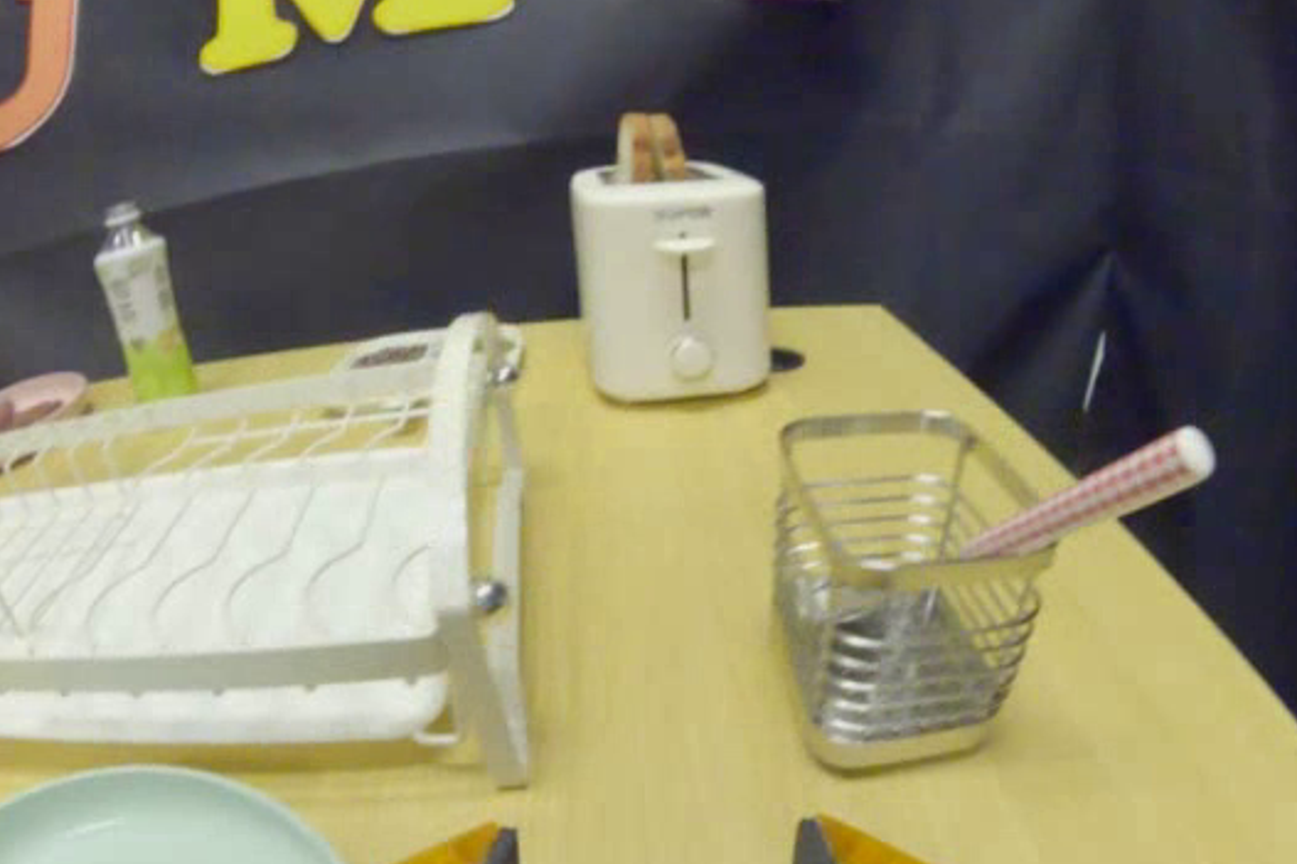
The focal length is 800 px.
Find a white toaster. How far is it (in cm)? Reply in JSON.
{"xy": [673, 232], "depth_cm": 45.8}
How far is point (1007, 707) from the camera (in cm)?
26.9
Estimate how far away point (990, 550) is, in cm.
21.7
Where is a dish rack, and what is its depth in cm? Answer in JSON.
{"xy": [168, 572], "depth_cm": 34.6}
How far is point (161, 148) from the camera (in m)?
0.646
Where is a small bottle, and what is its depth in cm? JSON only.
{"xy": [136, 281], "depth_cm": 49.5}
